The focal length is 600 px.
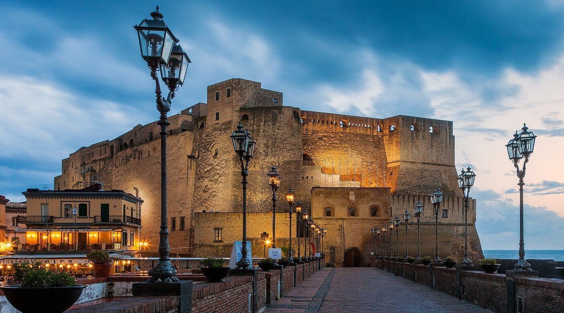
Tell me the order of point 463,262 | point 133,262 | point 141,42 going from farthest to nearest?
1. point 133,262
2. point 463,262
3. point 141,42

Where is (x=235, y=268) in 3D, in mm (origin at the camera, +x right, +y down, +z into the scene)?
(-1039, 2489, 13329)

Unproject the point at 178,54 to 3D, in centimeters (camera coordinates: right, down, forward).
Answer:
(-151, -149, 868)

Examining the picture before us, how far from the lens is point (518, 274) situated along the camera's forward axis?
41.8 ft

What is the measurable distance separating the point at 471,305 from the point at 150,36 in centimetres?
1160

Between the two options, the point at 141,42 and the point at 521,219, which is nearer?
the point at 141,42

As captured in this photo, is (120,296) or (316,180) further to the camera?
(316,180)

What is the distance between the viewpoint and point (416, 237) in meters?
61.1

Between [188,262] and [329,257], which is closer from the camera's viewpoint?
[188,262]

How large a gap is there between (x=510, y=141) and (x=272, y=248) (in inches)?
460

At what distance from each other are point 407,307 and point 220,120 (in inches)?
1975

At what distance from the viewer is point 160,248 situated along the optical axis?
302 inches

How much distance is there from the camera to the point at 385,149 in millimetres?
69936

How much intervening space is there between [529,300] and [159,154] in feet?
183

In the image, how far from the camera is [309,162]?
6669 cm

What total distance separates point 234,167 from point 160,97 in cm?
5499

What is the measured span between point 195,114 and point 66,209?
1289 inches

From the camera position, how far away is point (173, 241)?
64.5 metres

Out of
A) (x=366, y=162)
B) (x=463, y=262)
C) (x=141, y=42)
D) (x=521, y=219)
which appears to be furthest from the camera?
(x=366, y=162)

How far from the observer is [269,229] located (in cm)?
5708

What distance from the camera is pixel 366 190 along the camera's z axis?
197ft

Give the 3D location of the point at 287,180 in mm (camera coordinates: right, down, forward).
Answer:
(549, 2543, 63114)

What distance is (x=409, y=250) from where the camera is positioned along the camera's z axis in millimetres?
58936
